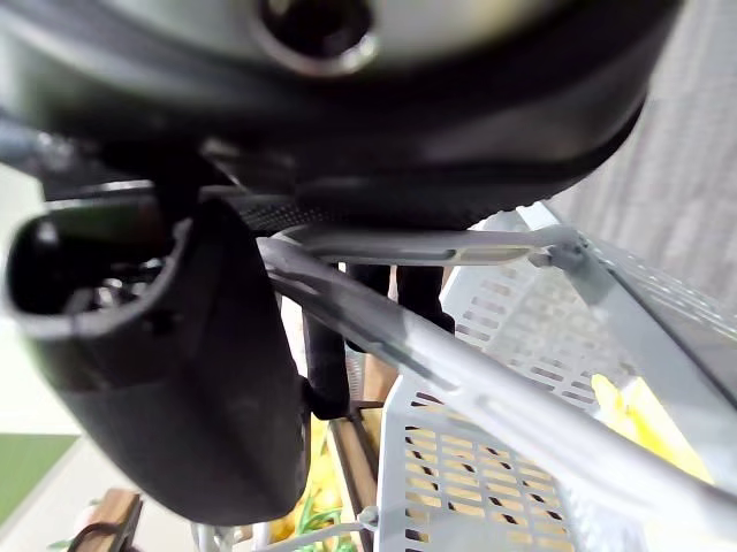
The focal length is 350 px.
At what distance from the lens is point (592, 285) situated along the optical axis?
13.6cm

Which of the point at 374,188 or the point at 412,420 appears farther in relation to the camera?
the point at 412,420

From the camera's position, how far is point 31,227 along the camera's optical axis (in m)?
0.048

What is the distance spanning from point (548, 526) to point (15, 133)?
378mm

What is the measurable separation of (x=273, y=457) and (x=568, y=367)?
1.007 ft

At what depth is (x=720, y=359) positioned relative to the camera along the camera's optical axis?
0.111 metres

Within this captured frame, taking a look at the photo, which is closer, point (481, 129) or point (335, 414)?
point (481, 129)

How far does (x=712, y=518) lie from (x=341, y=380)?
0.302 ft

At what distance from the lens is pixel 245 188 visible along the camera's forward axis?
0.057 meters

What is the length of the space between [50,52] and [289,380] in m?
0.062

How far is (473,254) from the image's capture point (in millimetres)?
105

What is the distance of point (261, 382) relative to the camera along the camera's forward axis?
2.50 inches

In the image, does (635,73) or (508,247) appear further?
(508,247)

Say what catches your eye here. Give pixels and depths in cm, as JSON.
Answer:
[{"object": "handle", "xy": [484, 381], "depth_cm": 7.7}]

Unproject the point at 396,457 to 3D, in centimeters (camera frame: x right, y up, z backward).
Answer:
(1.9, -15.3, -30.2)

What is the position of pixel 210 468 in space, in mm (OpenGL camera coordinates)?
(-29, -33, -60)

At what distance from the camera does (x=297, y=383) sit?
0.081m

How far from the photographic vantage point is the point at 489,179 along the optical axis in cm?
6.2
